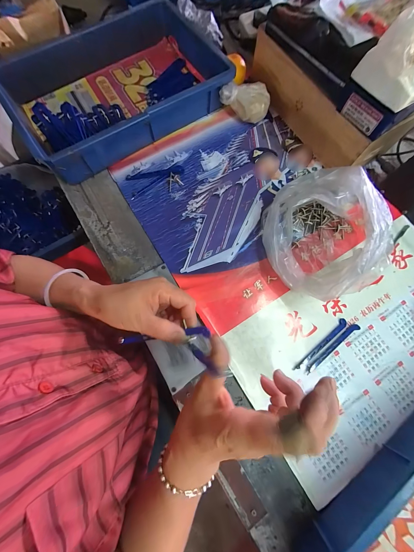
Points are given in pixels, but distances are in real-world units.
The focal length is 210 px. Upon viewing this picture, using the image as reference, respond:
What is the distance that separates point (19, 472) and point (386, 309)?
515 millimetres

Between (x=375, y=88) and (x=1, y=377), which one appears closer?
(x=1, y=377)

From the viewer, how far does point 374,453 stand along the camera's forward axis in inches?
12.51

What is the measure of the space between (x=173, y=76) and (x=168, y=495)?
2.653ft

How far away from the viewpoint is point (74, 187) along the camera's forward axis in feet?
1.428

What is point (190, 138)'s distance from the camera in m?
0.472

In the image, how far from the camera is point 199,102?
1.436ft

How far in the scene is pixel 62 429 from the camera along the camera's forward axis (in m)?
0.174

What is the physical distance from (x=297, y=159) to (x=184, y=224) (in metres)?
0.296

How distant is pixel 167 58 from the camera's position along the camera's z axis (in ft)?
1.769

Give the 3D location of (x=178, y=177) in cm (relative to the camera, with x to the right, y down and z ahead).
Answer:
(-6.1, -20.7, 43.5)

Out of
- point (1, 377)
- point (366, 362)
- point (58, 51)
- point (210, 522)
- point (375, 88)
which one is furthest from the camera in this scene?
point (210, 522)

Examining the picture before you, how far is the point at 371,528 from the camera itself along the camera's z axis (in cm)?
23.6

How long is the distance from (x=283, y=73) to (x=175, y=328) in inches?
21.95

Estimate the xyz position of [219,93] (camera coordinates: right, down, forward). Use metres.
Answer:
(0.026, -0.385, 0.436)

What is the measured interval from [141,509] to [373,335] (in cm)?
42.9

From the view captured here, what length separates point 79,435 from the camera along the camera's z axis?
0.608ft

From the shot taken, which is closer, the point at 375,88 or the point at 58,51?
the point at 375,88

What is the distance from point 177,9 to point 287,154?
0.430 metres

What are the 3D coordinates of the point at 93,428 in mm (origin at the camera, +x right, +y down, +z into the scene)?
(-109, 146, 198)

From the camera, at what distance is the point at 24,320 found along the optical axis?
0.684ft

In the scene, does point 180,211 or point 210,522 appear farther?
point 210,522

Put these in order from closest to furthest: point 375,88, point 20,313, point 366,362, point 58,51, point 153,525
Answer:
point 20,313 < point 153,525 < point 375,88 < point 366,362 < point 58,51
